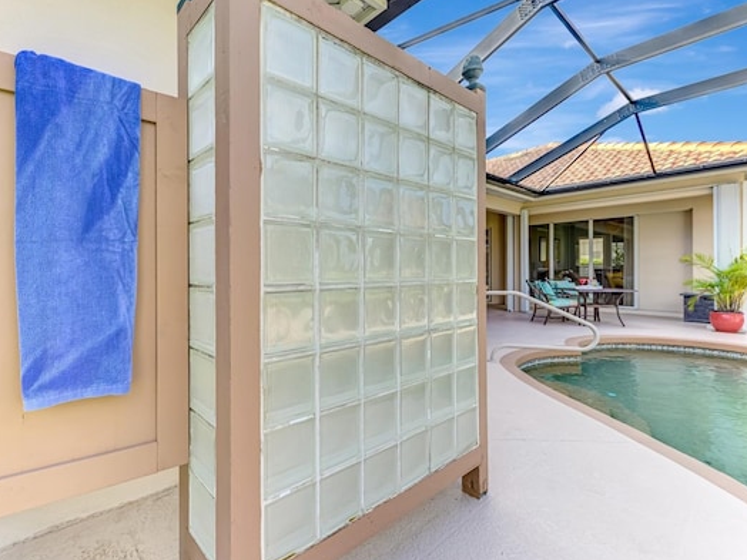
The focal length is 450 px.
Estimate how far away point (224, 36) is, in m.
1.293
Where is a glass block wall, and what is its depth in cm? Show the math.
Position in the image: (201, 289)
Edge pixels: (205, 12), (210, 559)
Size in the image = √((210 - 205)² + (559 - 12)²) = 547 px
Real size ≈ 176.5 cm
Distance = focal length · real size / size in the image = 450 · 176.5 / 547 = 145.2 cm
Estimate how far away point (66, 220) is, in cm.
131.8
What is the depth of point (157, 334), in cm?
148.0
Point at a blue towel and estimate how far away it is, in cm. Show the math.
Position in the image: (74, 228)
Edge pixels: (74, 66), (74, 399)
Size in the image = 399 - 66 = 333 px
Real size ≈ 98.7 cm
Distance = focal length · real size / size in the image = 450 · 98.7 / 333 = 133.4 cm
